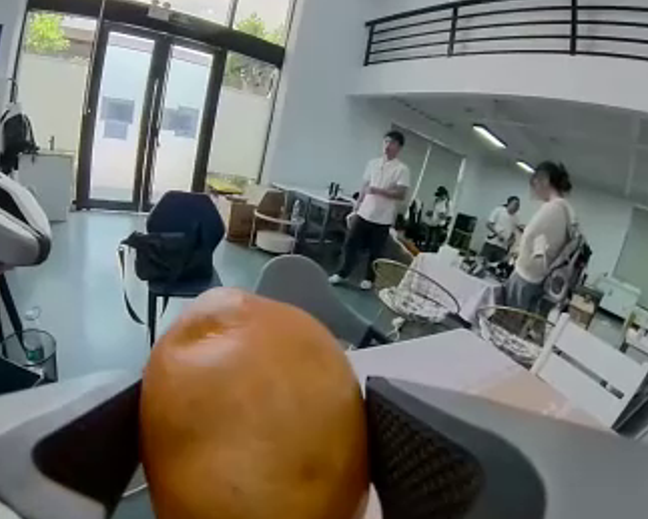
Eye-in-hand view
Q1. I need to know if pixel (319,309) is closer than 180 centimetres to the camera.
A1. Yes

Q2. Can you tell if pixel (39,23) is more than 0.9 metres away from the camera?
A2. Yes

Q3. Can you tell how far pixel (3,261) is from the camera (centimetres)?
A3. ~12.9 centimetres

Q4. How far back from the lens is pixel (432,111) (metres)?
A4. ~5.332 metres

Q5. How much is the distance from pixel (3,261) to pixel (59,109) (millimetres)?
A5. ~4004 millimetres

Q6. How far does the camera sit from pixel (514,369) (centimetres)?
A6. ~77.9 centimetres

